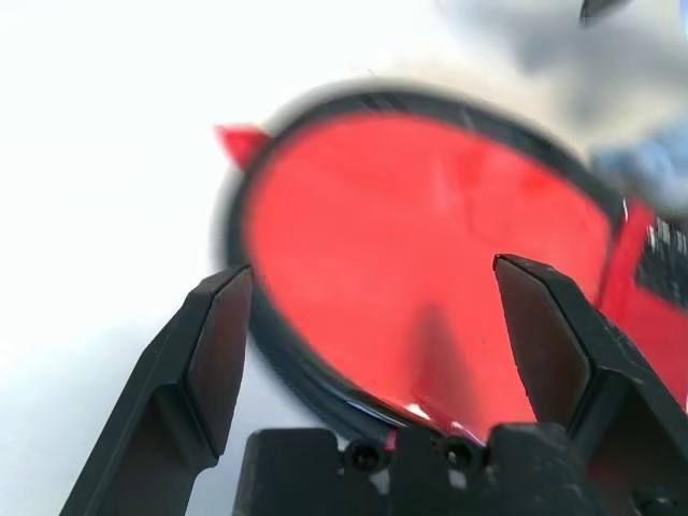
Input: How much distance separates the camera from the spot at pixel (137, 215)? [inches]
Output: around 7.1 in
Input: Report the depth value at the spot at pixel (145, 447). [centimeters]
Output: around 7.1 cm
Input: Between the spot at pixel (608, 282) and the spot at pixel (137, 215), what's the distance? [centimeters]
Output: around 22.0 cm
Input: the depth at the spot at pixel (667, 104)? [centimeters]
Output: around 36.0 cm
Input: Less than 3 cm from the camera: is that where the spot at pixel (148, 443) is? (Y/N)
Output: N
